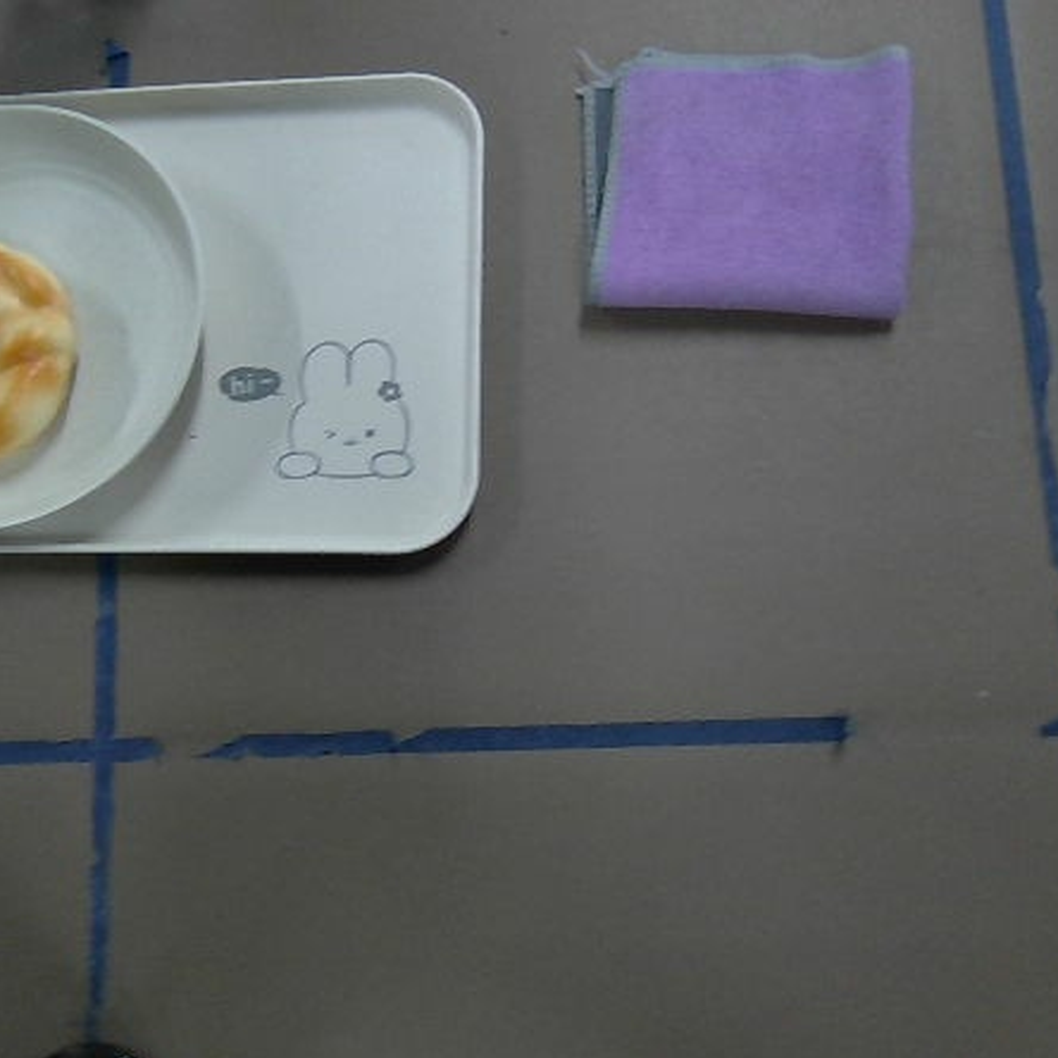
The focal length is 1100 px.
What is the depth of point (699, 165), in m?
0.47
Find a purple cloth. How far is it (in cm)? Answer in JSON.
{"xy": [749, 179], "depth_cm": 46.3}
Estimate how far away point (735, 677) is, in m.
0.44
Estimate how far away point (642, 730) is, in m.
0.44
